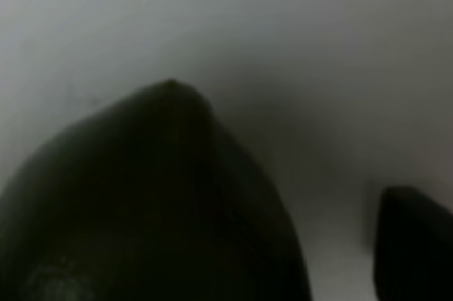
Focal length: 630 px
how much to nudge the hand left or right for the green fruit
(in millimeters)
4 mm to the left.
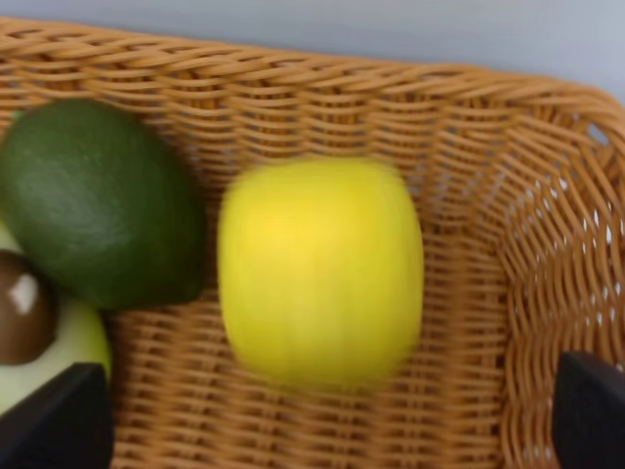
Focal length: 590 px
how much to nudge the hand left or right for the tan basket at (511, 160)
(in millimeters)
73 mm to the right.
